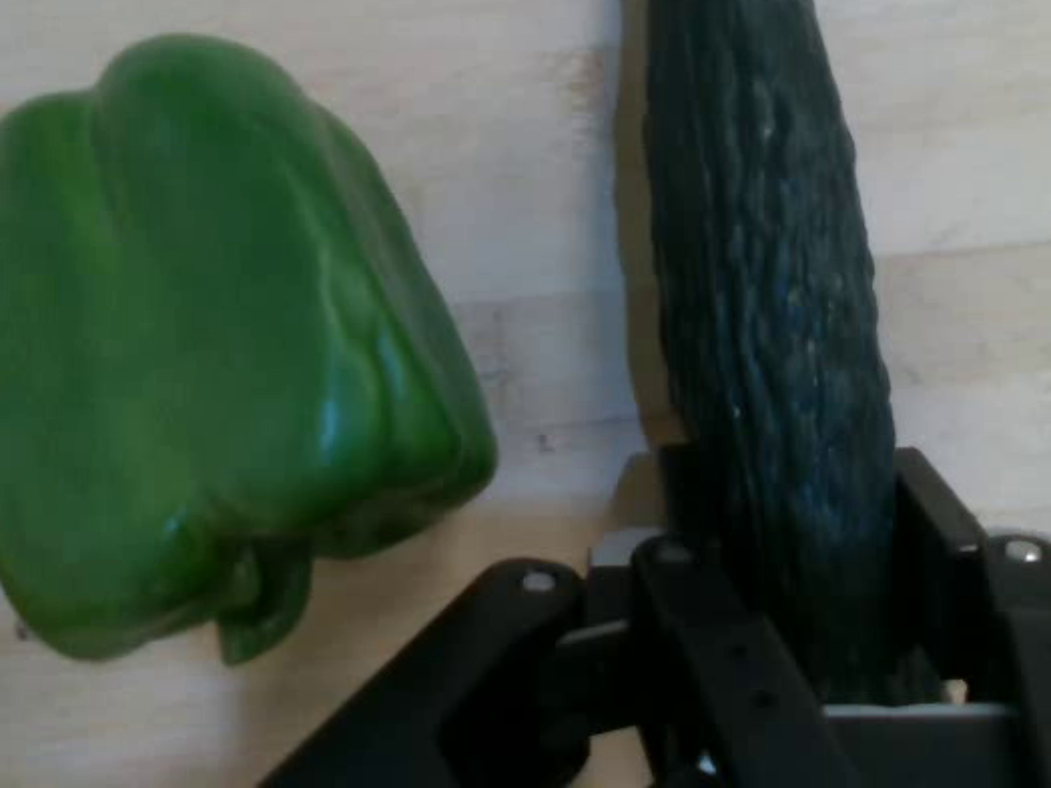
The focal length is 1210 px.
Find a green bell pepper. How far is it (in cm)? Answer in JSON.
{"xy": [207, 385], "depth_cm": 15.7}
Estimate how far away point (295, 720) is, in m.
0.208
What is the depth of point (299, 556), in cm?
17.3
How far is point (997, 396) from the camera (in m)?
0.220
